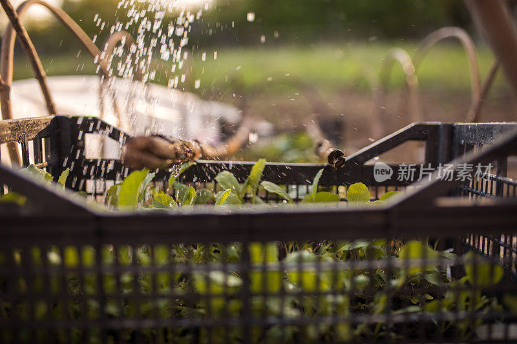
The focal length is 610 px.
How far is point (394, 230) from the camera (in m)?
0.508
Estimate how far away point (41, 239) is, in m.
0.502
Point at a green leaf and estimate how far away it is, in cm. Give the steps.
Pixel: (482, 270)
Edges: (464, 256), (500, 280)
Span in pixels = sqrt((500 - 464)**2 + (280 - 256)**2) = 43 px
True span ~ 3.8 cm
Distance = focal length * true span / span in pixels = 610 * 3.8 / 43 = 53.9 cm
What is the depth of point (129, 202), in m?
0.598
